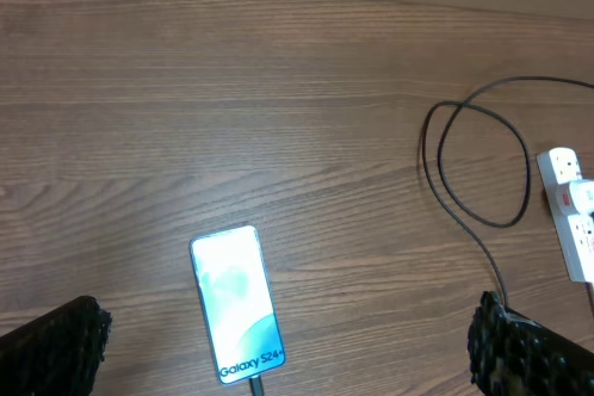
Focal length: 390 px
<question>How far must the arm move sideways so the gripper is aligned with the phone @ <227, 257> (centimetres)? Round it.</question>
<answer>left: 7 cm</answer>
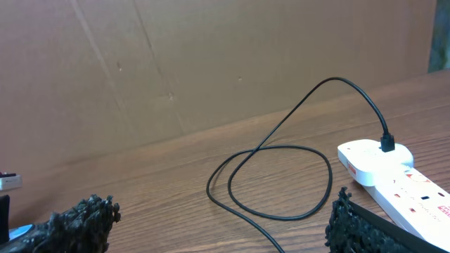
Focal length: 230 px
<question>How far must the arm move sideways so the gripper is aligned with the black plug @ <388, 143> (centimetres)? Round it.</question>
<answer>right: 23 cm</answer>
